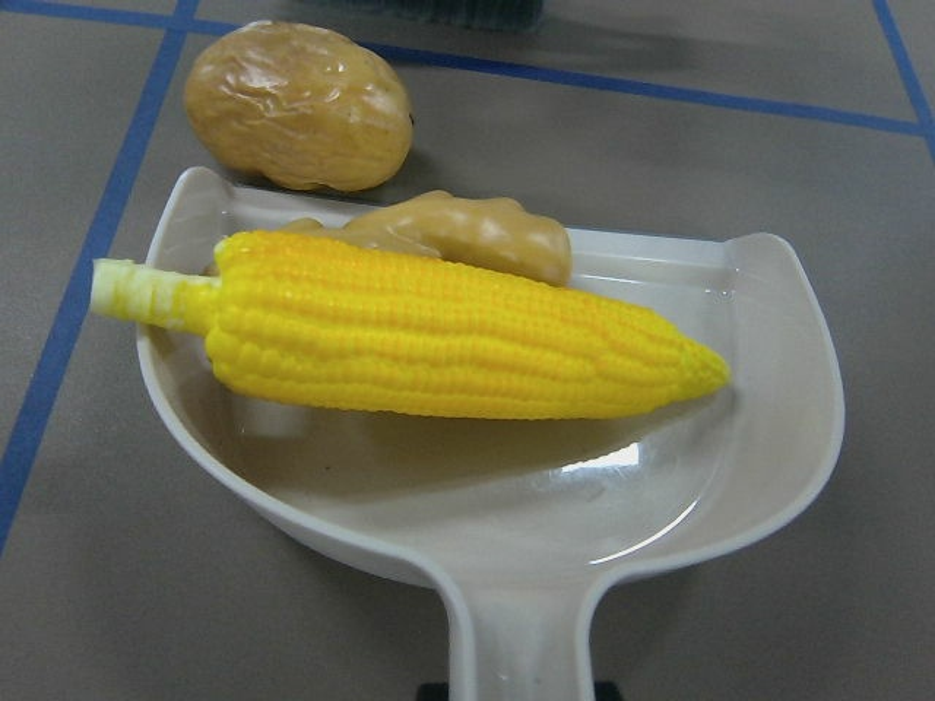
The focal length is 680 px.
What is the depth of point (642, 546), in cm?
23.3
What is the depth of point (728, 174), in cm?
33.0
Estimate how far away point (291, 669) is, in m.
0.207
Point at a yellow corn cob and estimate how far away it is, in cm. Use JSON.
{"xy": [310, 320], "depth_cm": 18.7}
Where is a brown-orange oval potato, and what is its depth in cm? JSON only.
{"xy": [289, 102], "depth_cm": 25.5}
